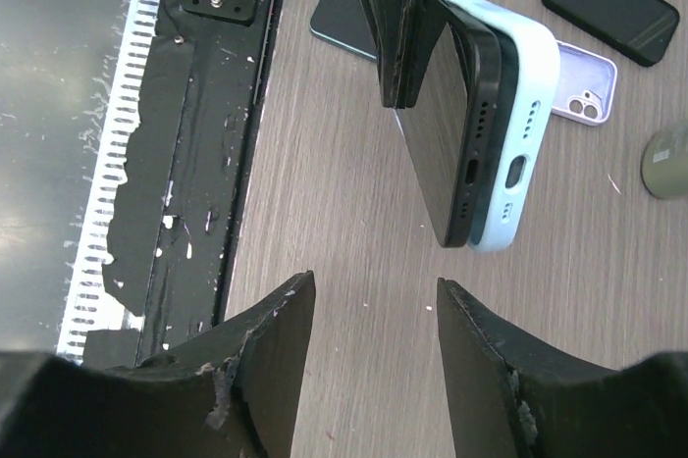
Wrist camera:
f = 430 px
Input: What's the remaining forward stroke to the phone case at (583, 102)? Answer in centimeters.
Output: Approximately 31.9 centimetres.
Input: Which way is the phone case at (583, 102), left or right of the gripper jaws?
Output: Right.
